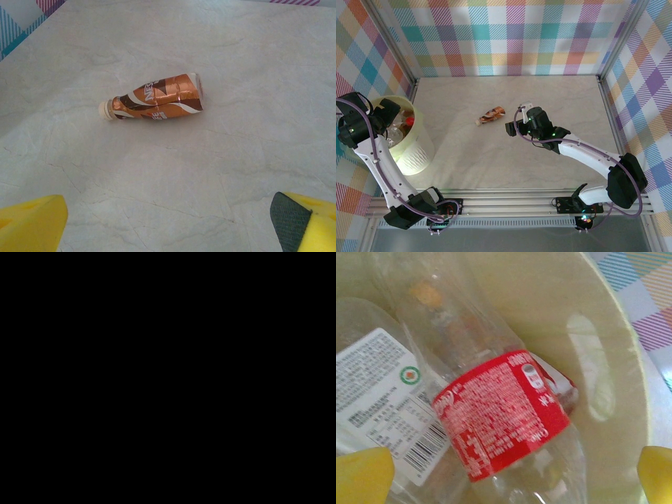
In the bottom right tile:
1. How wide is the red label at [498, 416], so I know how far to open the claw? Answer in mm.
57 millimetres.
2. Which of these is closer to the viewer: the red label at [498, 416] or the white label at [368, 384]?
The red label.
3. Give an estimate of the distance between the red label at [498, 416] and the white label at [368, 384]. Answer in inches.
3.3 inches.
